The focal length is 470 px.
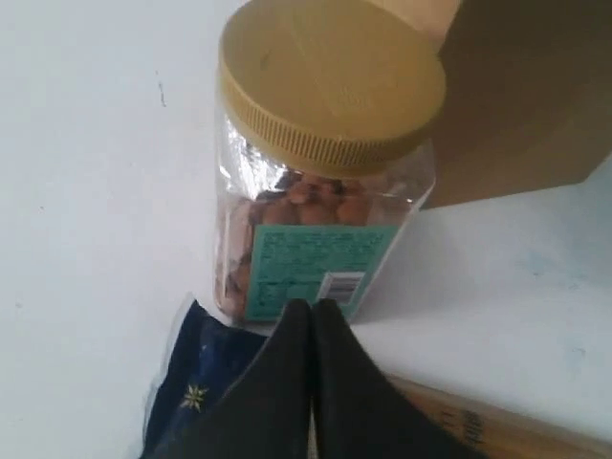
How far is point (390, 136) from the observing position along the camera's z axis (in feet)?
0.540

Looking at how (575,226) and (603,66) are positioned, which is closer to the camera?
(603,66)

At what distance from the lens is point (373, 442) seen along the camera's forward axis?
0.203 ft

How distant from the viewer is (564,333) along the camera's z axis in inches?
12.08

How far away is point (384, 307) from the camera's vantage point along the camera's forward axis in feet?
0.974

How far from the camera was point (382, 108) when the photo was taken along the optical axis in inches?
6.76

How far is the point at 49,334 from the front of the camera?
25.5 centimetres

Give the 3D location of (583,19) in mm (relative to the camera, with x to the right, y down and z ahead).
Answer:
(140, -94, 237)

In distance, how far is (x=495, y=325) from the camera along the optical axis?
30.2 centimetres

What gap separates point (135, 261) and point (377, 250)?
0.512ft

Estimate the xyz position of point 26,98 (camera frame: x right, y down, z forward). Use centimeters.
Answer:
(-20.9, -8.3, 35.9)

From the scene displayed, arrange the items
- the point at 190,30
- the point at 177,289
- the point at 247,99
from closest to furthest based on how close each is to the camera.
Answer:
the point at 247,99, the point at 177,289, the point at 190,30

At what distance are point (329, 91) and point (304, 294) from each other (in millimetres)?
112

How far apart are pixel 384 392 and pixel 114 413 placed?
8.08 inches

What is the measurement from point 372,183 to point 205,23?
340 millimetres

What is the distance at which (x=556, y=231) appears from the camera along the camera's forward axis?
1.184 feet

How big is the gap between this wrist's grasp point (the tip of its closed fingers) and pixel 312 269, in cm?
10.3

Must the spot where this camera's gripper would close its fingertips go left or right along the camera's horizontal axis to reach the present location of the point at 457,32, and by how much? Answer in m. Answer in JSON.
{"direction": "right", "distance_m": 0.064}

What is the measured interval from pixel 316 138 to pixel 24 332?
200mm

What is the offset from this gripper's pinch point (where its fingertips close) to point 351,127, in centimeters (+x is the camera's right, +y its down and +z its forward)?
(1.5, -6.0, 4.4)

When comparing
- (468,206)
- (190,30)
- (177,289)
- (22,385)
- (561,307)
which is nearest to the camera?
(22,385)

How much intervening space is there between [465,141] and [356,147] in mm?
145

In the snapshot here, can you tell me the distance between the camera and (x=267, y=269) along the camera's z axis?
0.219 meters

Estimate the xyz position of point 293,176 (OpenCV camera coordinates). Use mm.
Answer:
(-4, -12, 179)

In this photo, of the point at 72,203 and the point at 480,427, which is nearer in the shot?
the point at 480,427

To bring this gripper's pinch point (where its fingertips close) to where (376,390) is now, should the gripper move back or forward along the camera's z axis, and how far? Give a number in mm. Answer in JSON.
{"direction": "back", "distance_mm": 43}

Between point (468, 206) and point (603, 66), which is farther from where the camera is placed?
point (468, 206)
